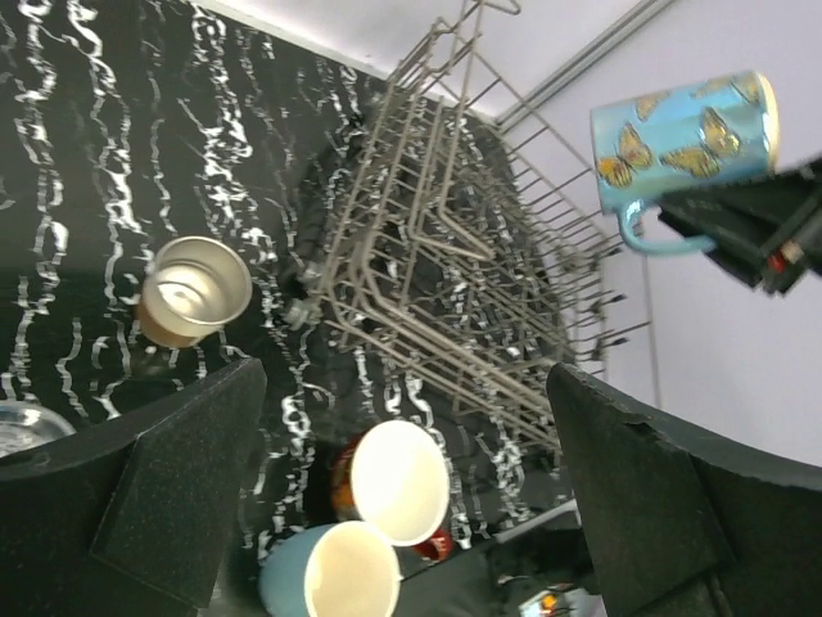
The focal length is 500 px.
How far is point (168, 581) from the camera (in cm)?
9.4
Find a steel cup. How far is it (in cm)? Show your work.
Location: (198, 286)
Opposite edges: (140, 321), (238, 256)
Apparent span = sqrt((238 - 140)**2 + (321 - 256)**2) = 118 px
Actual span ~ 9.7 cm
Distance = focal length * actual span / apparent span = 500 * 9.7 / 118 = 41.1 cm
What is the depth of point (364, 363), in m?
0.58
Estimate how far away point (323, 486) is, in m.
0.49
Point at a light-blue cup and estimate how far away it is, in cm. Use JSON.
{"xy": [332, 571], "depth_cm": 40.6}
